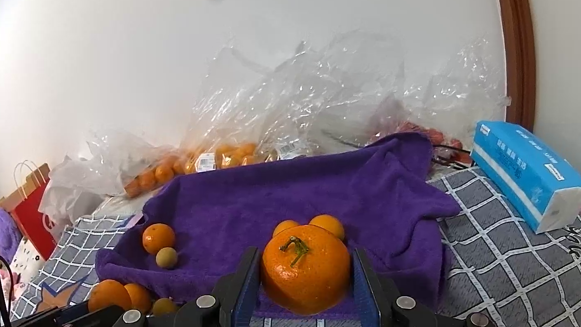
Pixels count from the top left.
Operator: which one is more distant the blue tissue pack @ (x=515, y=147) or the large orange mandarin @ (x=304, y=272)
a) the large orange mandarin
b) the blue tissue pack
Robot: b
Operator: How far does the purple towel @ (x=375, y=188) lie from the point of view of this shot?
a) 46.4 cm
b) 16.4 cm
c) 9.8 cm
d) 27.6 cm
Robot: d
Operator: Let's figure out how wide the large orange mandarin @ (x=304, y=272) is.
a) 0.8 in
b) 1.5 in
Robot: b
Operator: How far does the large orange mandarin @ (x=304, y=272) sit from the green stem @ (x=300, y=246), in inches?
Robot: 0.4 in
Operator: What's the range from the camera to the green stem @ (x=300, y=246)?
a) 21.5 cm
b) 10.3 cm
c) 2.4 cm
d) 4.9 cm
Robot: b
